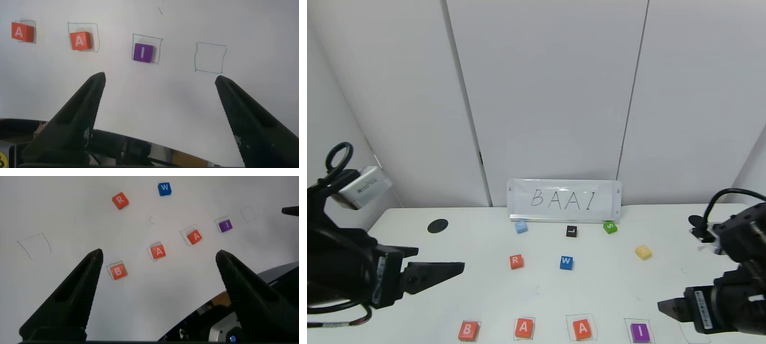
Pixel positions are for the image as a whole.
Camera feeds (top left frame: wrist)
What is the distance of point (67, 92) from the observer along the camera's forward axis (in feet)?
1.011

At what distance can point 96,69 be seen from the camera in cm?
28.9

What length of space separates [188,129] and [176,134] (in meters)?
0.026

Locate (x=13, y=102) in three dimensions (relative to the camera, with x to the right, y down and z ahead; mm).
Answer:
(-296, 37, 330)

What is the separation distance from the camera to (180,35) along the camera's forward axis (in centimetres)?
25.7

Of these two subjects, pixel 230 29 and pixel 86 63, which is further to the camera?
pixel 86 63

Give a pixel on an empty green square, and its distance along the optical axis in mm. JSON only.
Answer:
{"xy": [210, 58], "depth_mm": 260}

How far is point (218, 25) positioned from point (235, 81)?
3.93 inches

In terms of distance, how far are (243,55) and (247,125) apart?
210 mm

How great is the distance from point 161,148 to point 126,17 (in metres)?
0.260

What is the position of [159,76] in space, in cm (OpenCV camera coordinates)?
(2.1, -1.6, 27.8)

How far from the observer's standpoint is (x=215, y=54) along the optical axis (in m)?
0.257

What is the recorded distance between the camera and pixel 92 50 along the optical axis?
0.923 feet

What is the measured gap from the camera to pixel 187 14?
24.8 centimetres

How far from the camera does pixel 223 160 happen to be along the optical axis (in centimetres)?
30.1

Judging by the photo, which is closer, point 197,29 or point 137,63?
point 197,29

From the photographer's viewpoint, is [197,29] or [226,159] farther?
[226,159]

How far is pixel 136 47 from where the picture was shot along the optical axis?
0.257 m
